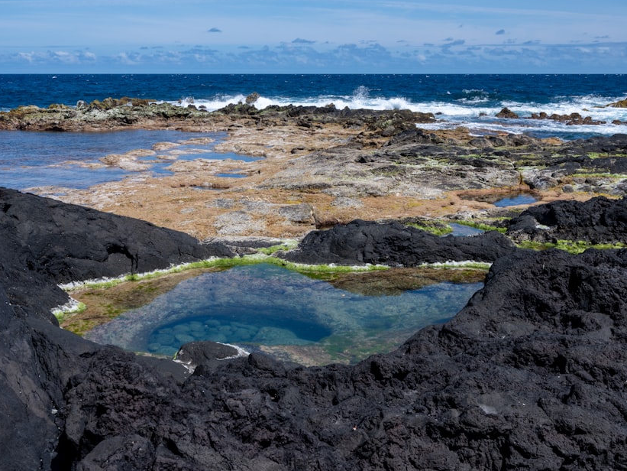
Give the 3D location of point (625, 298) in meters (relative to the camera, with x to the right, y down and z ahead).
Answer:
(3.92, 0.79, 8.18)

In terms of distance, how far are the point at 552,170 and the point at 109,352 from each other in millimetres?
23040

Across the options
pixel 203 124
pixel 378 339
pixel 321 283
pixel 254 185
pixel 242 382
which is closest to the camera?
pixel 242 382

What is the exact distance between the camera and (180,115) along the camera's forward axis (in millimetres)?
55329

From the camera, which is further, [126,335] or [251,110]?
[251,110]

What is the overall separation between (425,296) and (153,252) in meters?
5.99

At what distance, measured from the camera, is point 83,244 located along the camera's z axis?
539 inches

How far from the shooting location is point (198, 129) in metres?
47.6

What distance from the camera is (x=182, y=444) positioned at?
502 cm

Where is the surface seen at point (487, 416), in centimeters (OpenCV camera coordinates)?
(139, 144, 521)

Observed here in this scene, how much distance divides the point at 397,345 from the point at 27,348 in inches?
221

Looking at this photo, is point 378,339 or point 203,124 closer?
point 378,339

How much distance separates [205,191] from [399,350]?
1613 cm

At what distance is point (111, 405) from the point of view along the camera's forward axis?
17.8ft

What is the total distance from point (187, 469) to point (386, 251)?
1052 cm

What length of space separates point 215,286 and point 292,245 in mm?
2989

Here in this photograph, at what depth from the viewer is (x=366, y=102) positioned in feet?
251

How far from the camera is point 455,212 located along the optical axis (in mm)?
20075

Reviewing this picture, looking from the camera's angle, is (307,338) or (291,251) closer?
(307,338)

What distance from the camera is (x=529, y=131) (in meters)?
47.1

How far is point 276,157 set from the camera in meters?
32.7

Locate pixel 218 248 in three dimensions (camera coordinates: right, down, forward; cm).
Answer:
(-222, 31, 1542)

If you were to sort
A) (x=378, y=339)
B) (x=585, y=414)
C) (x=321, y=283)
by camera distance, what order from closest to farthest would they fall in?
(x=585, y=414) → (x=378, y=339) → (x=321, y=283)
